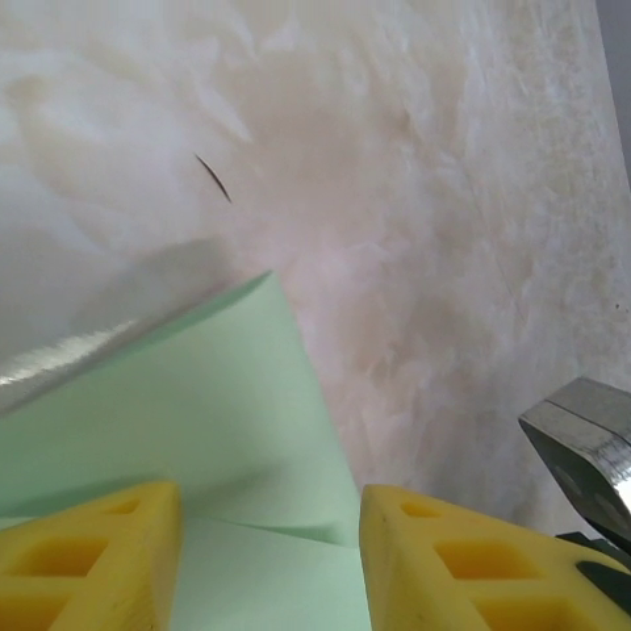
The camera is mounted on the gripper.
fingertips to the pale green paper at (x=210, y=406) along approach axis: 0.02 metres
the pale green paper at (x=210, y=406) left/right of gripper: left
